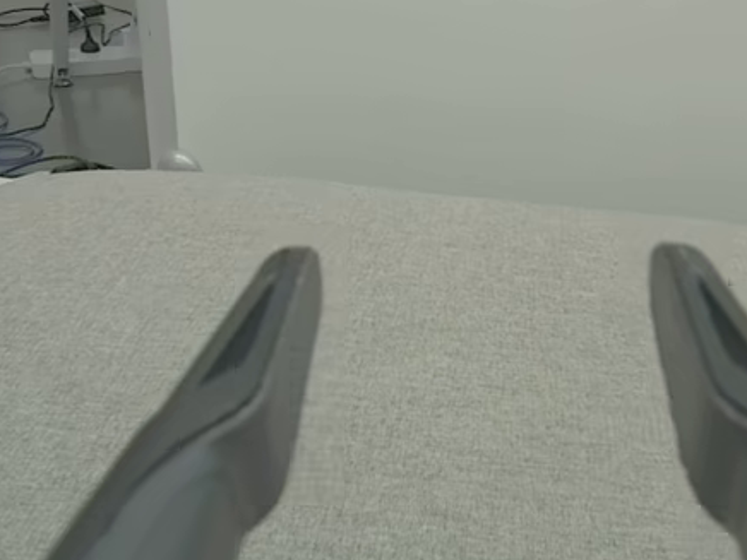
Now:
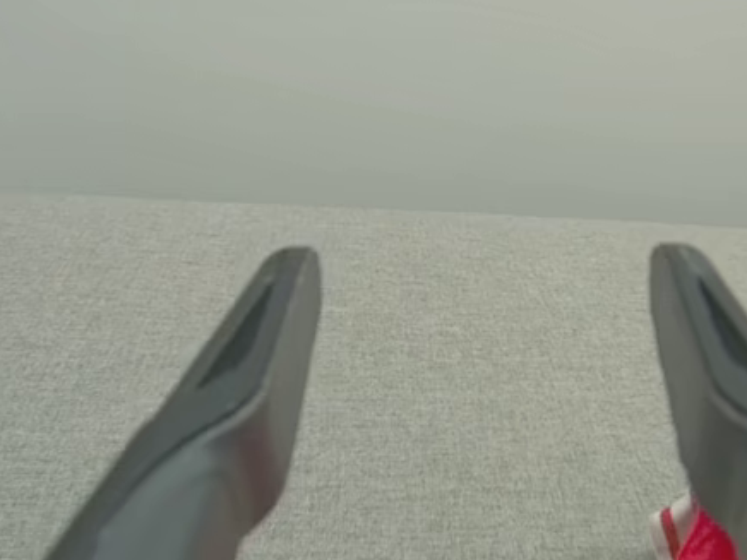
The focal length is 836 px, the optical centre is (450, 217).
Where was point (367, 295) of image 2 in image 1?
[610, 284]
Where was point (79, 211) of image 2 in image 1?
[345, 195]
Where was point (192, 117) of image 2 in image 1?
[415, 120]
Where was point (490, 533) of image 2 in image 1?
out of view
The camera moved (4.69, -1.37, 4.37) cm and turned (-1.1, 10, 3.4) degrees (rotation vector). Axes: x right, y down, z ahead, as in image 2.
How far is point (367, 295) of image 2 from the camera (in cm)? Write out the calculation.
Same point in image 1: (610, 284)
Lens distortion: small
With the camera's turn undone = (610, 284) rotated by (1.1, -10, -3.4) degrees = (465, 262)
Shift in x = 465 - 367 = 98 px
Pixels from centre = 465 - 450 = 15 px
Depth = (focal length * move right - pixels from centre * move ahead) / shift = (836 * 4.69 - 15 * 4.37) / 98 = (3920.84 - 65.55) / 98 = 3855.29 / 98 = 39.3 cm
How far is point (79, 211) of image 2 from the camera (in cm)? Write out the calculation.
Same point in image 1: (345, 195)
Lens distortion: small
With the camera's turn undone = (345, 195) rotated by (1.1, -10, -3.4) degrees = (190, 189)
Shift in x = 190 - 79 = 111 px
Pixels from centre = 190 - 450 = -260 px
Depth = (focal length * move right - pixels from centre * move ahead) / shift = (836 * 4.69 - (-260) * 4.37) / 111 = (3920.84 - (-1136.2)) / 111 = 5057.04 / 111 = 45.6 cm
